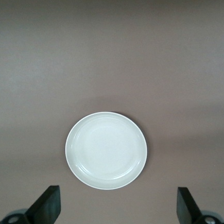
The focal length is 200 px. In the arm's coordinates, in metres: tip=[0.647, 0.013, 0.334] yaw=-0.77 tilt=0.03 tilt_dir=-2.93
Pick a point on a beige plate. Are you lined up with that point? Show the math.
Beige plate: at (106, 151)
Spot straight below the gripper: (130, 124)
Gap right in the image ≈ -0.061 m
Gap up in the image ≈ -0.069 m
Image right, in the arm's axes = (cos(yaw), sin(yaw)) = (cos(-0.77), sin(-0.77)) = (0.718, -0.696)
Image up, in the arm's axes = (-sin(yaw), cos(yaw)) = (0.696, 0.718)
Move = gap right * image right + gap up * image up = -0.061 * (0.718, -0.696) + (-0.069) * (0.696, 0.718) = (-0.092, -0.007) m
Goal = tip + move = (0.647, 0.013) + (-0.092, -0.007) = (0.555, 0.006) m
Distance to move = sqrt((-0.092)^2 + (-0.007)^2) = 0.092 m
Lined up (within 0.02 m)? 0.092 >= 0.02, so no
